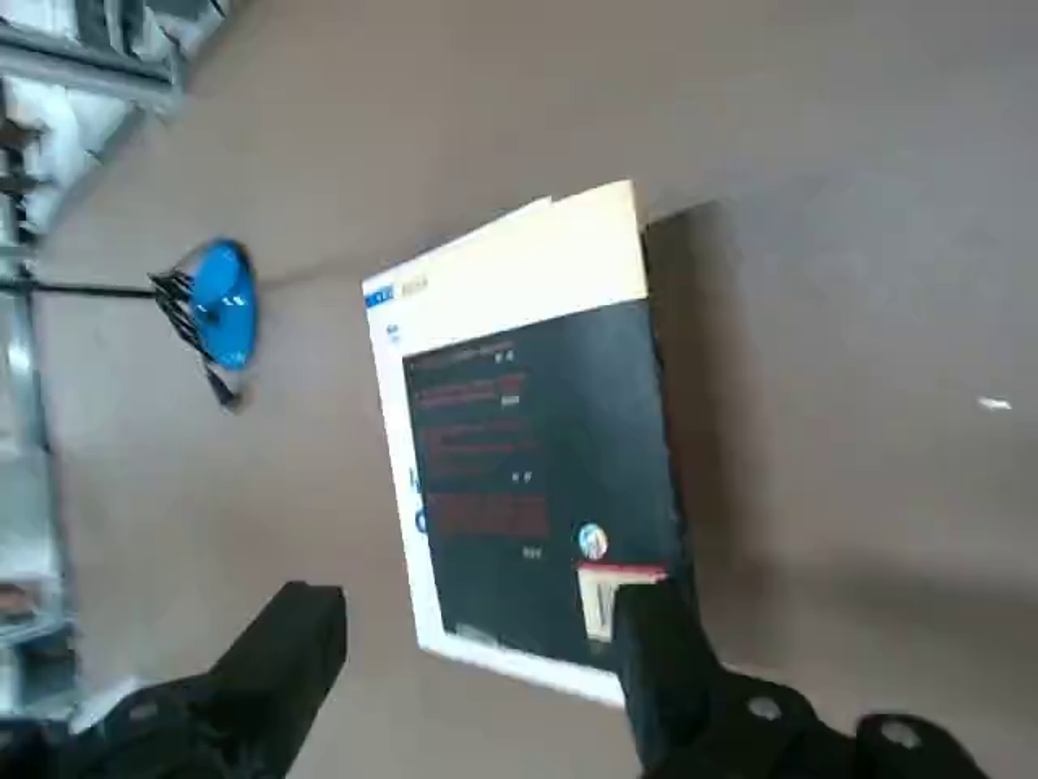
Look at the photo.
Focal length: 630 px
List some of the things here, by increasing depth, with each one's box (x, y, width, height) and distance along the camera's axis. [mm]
- black and white book: [363, 182, 320, 521], 307 mm
- blue round base: [190, 240, 68, 130], 653 mm
- metal frame: [0, 26, 183, 86], 708 mm

